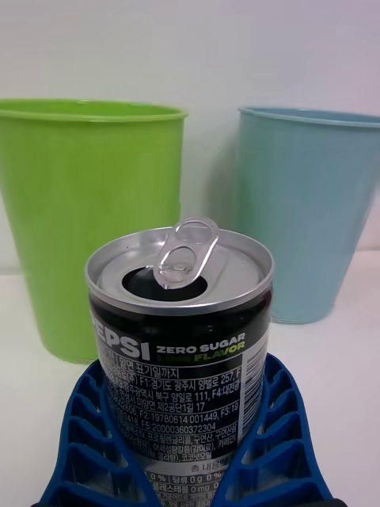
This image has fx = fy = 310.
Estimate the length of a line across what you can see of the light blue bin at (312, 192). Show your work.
Physical size ≈ 26.2 cm
Edge pixels: (296, 322), (312, 111)
Apparent size = √((312 − 296)² + (322 − 111)²) = 212 px
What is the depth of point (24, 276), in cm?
27.7
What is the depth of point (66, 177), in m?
0.209
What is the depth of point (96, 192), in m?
0.217
